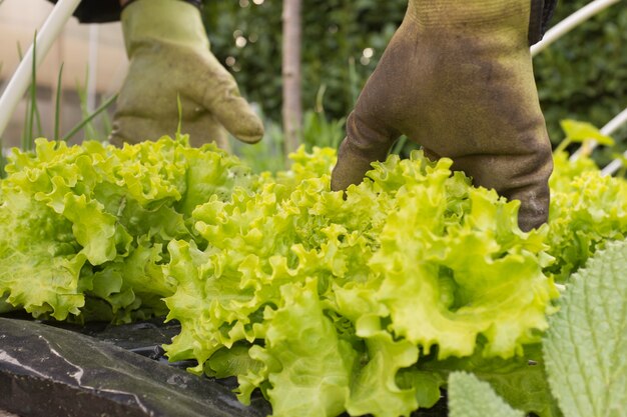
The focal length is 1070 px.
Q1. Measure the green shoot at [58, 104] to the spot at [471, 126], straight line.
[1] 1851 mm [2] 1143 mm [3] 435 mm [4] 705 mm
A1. 3

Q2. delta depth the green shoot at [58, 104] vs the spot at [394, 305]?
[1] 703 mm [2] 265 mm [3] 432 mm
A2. 2

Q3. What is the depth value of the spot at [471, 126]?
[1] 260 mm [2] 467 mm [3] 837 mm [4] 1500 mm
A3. 3

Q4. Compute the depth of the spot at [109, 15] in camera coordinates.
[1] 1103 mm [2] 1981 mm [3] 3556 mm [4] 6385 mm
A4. 1

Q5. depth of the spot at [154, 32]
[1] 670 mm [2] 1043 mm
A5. 2

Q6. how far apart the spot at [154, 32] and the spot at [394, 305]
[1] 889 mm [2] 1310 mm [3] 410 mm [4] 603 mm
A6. 3

